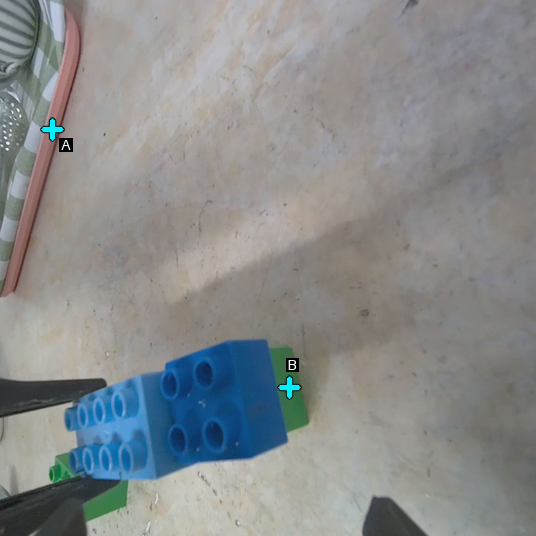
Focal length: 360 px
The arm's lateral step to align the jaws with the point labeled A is 0.174 m to the left.
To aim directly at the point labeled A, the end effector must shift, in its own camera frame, up.
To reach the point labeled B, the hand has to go right.
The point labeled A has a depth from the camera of 0.340 m.
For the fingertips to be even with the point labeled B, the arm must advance 0.054 m.
